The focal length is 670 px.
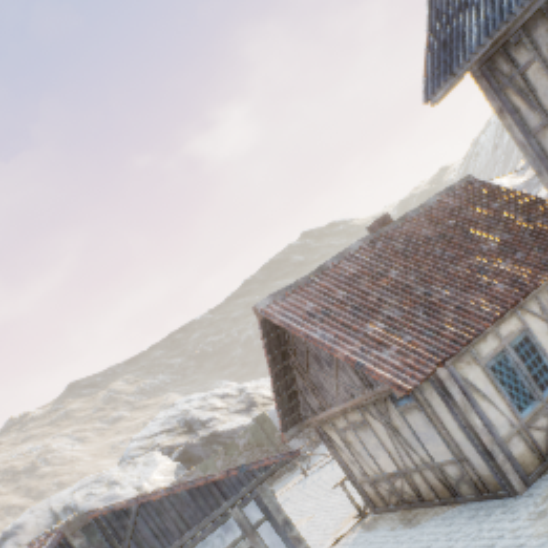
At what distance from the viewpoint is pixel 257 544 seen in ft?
39.7

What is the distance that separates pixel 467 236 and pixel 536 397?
4.59 m

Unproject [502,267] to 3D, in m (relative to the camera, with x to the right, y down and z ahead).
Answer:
(5.15, -0.07, 14.77)

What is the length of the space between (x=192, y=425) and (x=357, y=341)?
29.6 meters

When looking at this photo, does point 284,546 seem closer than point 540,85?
No

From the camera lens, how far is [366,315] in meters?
14.0

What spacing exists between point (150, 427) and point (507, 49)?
3823cm

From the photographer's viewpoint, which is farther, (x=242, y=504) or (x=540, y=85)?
(x=242, y=504)

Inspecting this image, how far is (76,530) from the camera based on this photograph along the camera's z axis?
1096cm

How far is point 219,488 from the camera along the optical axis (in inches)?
483

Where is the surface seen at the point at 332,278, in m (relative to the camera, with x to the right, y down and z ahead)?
(1.40, 0.19, 15.42)

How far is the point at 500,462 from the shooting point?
12144 millimetres

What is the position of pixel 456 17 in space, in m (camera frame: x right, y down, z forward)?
(3.13, -4.21, 11.78)

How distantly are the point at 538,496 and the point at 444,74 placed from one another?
25.1 feet

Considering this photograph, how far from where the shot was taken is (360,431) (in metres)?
15.6

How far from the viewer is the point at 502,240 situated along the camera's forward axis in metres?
15.7

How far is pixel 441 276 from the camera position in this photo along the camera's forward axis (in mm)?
14799

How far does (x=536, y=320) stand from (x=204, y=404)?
32.6 metres

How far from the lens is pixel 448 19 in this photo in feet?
39.8

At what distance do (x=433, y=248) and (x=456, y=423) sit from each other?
469 centimetres
